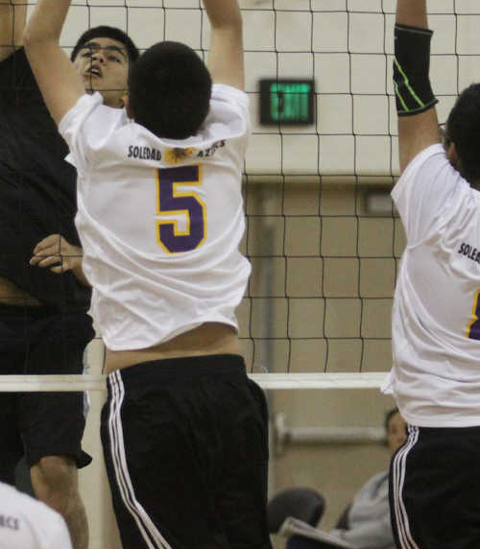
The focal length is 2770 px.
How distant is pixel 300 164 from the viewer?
17711 millimetres

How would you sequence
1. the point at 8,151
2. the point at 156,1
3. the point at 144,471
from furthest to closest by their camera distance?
the point at 156,1 → the point at 8,151 → the point at 144,471

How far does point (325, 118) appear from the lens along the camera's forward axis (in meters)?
17.8

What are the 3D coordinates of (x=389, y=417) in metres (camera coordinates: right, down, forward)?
(0.84, 0.80, 15.65)

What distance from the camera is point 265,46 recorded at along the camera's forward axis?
17.7 metres

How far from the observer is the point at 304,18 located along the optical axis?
707 inches

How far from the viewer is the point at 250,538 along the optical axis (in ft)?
25.4

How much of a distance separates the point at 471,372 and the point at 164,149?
1087 mm

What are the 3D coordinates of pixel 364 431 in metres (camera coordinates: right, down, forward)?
(0.82, 1.03, 18.21)

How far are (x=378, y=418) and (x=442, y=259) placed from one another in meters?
10.4

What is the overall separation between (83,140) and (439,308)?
113cm

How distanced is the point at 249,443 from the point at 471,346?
721mm

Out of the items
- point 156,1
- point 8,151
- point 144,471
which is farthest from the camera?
point 156,1

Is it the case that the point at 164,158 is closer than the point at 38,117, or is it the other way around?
the point at 164,158

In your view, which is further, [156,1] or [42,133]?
[156,1]

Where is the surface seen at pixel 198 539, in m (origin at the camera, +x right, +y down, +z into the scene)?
(-0.11, 0.73, 7.61)

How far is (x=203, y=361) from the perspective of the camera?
25.4 feet

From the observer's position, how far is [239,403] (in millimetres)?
7726

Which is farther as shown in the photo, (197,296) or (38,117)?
(38,117)

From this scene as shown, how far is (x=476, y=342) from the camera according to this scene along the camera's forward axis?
7.94 metres

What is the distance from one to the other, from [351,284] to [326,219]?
0.51 metres

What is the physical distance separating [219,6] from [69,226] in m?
1.67

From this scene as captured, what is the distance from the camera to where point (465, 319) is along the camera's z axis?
794cm
